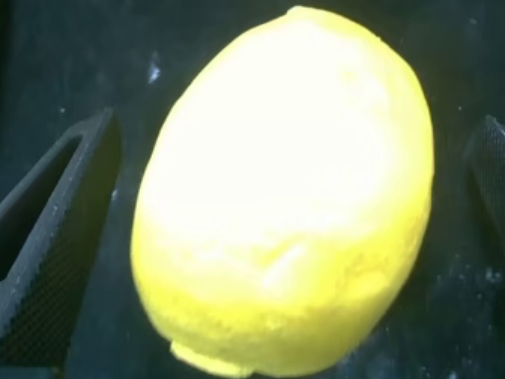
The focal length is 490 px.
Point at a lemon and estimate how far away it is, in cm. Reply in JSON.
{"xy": [286, 187], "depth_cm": 8.6}
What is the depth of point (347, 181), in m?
0.09
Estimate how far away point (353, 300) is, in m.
0.09
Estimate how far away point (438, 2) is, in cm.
14.0
